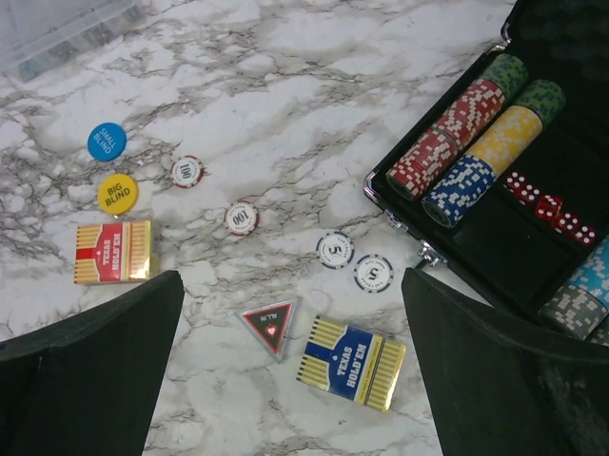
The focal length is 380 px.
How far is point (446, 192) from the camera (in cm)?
34.6
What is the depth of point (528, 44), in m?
0.363
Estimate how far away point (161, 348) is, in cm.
12.9
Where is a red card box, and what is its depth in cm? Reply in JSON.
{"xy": [114, 252], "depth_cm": 41.1}
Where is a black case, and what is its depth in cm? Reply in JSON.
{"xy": [500, 252], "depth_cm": 36.2}
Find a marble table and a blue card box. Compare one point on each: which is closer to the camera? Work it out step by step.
Marble table: pixel (285, 76), depth ≈ 44.4 cm
Blue card box: pixel (352, 363), depth ≈ 35.5 cm
Depths: 35.5 < 44.4
Closer to the camera: blue card box
